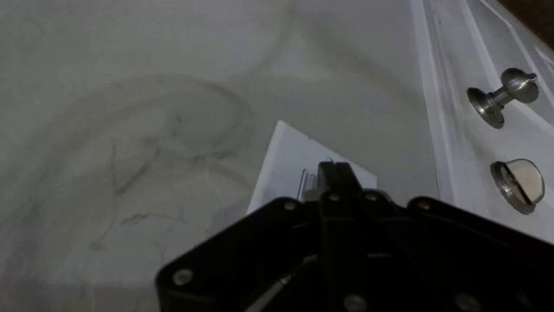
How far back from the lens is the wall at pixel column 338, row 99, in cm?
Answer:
24.8
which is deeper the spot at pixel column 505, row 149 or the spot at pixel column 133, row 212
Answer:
spot at pixel column 505, row 149
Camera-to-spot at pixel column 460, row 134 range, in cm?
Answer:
31.4
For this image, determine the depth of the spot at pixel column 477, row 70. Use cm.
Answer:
53.6
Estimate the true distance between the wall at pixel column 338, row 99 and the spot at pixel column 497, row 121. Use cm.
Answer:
31.6
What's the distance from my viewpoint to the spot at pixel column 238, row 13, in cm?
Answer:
24.4
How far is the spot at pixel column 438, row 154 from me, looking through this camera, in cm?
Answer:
27.7
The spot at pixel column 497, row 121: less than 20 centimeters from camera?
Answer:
No.
